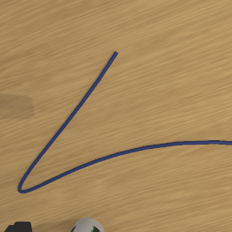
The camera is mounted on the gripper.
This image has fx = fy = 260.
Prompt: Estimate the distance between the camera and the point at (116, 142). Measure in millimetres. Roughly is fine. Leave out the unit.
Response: 361

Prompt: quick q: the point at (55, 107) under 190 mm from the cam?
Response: No

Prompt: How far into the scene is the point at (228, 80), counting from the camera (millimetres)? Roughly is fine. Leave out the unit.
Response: 328

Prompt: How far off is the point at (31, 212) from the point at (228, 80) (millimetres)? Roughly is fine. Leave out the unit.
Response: 334

